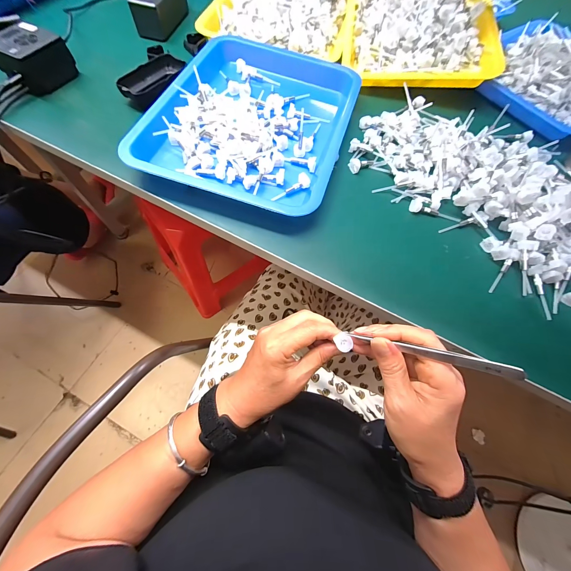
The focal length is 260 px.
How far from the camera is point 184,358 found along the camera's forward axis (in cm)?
99.3

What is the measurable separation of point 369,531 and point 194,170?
0.43m

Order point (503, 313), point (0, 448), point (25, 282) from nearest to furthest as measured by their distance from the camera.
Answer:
1. point (503, 313)
2. point (0, 448)
3. point (25, 282)

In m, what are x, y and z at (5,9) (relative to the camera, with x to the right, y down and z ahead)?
(-0.505, -0.500, 0.460)

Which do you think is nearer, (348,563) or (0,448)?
(348,563)

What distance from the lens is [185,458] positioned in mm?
246

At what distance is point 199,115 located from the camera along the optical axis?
360 millimetres

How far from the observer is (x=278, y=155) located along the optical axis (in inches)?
14.00

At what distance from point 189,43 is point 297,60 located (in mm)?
204

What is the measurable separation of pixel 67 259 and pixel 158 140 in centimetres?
101.8

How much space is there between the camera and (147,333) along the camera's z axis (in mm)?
1008

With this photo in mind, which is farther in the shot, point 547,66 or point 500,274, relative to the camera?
point 547,66

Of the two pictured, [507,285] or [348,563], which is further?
[507,285]

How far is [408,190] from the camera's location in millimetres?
357

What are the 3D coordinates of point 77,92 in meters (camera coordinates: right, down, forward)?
(-0.325, -0.302, 0.398)

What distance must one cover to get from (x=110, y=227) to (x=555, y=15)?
147.5cm

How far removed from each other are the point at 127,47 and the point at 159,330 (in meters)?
0.85

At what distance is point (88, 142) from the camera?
0.37 meters

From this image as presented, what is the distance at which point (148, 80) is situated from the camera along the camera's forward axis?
0.40 meters

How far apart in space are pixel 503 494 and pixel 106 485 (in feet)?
3.41

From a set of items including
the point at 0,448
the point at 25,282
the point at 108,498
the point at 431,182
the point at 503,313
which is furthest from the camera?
the point at 25,282

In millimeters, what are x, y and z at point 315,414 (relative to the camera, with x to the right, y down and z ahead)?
(43, 184, 367)

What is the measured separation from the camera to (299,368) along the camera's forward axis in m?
0.25
